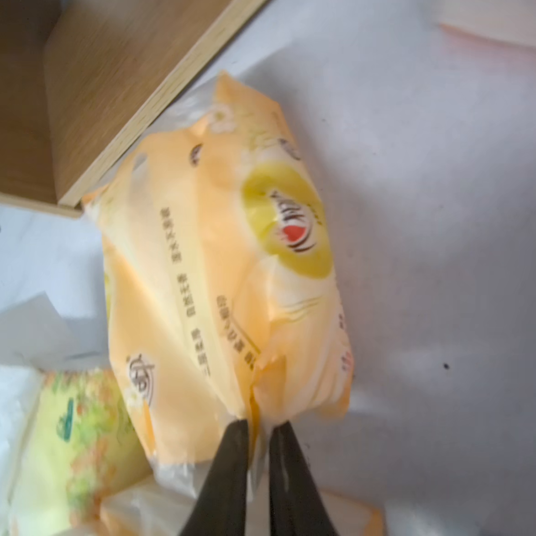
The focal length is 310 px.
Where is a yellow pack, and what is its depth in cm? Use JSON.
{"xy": [229, 343], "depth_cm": 8.9}
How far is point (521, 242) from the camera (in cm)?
8.7
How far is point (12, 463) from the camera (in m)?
0.137
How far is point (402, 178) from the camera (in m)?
0.106
